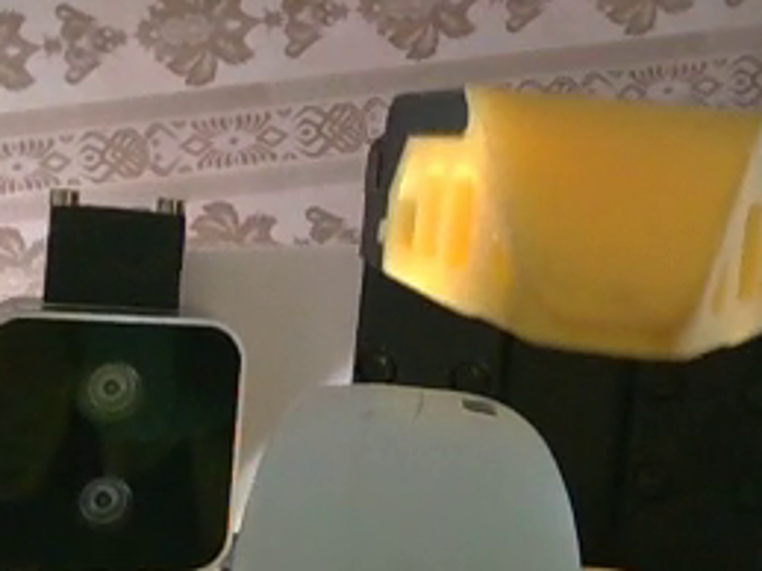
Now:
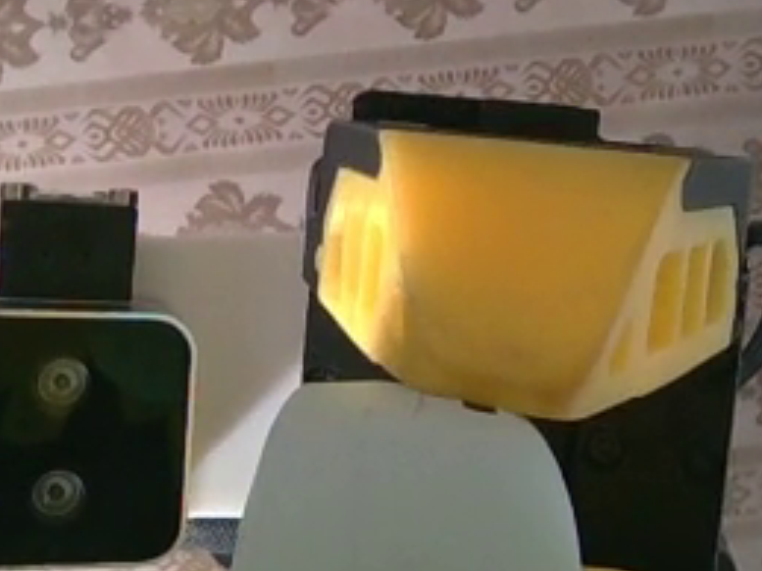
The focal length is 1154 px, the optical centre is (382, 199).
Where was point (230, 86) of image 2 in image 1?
[224, 108]
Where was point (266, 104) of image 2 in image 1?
[260, 125]
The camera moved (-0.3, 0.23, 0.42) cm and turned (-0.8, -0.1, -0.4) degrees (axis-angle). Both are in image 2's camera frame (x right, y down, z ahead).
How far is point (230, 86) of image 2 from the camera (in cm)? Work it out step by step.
In image 1: (224, 108)
Lens distortion: small
Without the rotation = (224, 108) rotated by (0.8, 0.1, 0.4) degrees = (227, 91)
Disparity in y = 91 − 86 = 5 px, too small to triangulate
Depth by eye ≈ 70.6 cm
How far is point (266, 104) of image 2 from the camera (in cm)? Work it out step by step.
In image 1: (260, 125)
Lens distortion: small
Without the rotation = (260, 125) rotated by (0.8, 0.1, 0.4) degrees = (262, 108)
Disparity in x = 262 − 266 = -4 px, too small to triangulate
Depth by eye ≈ 70.8 cm
